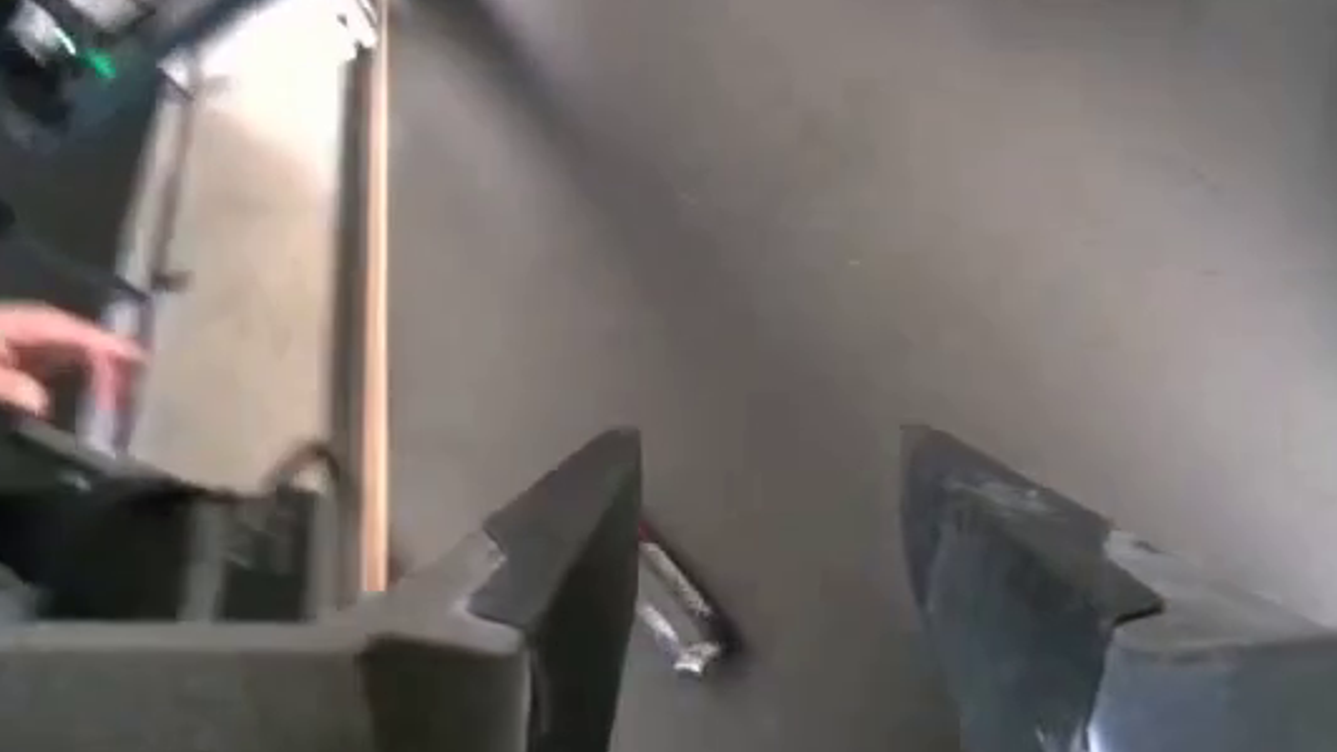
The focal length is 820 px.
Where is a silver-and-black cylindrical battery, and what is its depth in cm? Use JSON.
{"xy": [682, 619], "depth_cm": 19.2}
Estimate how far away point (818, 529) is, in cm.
19.1
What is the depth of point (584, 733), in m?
0.076
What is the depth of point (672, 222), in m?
0.257
